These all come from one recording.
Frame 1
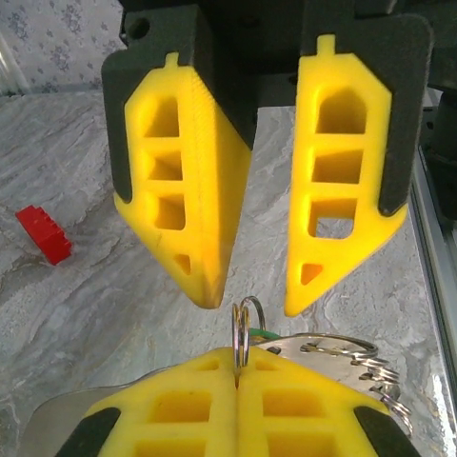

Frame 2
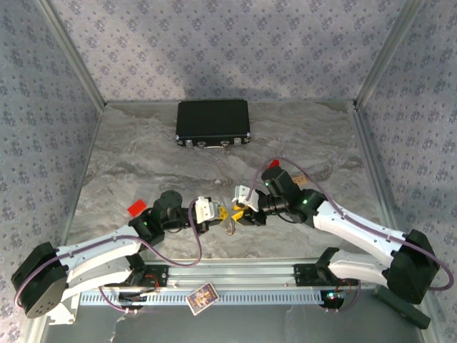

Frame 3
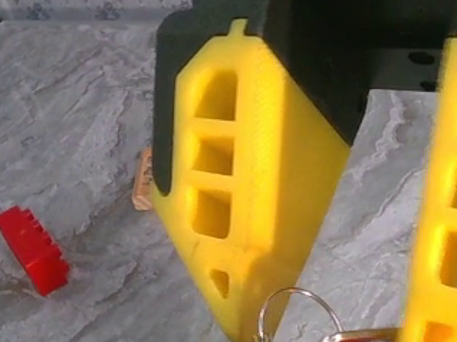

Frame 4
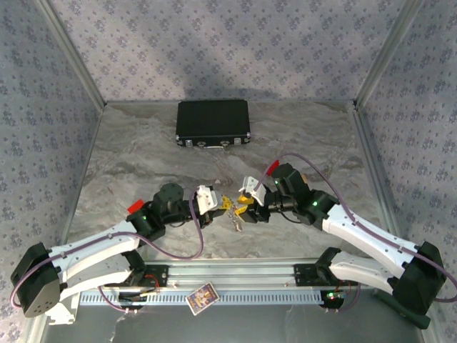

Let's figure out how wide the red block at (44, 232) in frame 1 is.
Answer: About 2.6cm.
